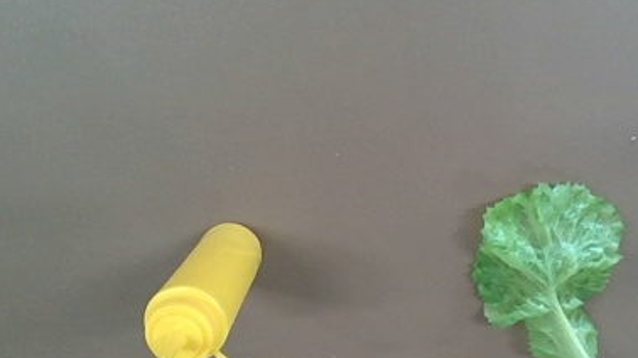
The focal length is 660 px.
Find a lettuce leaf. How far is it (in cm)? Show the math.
Location: (551, 237)
Opposite edges: (474, 280), (602, 289)
Span in the image = √((602 − 474)² + (289 − 280)²) = 128 px
Physical span ≈ 10.1 cm
Depth = focal length × physical span / span in the image = 660 × 10.1 / 128 = 52.1 cm
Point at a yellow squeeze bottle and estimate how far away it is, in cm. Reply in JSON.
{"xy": [191, 313], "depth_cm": 35.9}
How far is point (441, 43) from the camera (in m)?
0.45
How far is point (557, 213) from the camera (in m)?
0.49
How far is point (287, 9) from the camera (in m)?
0.44
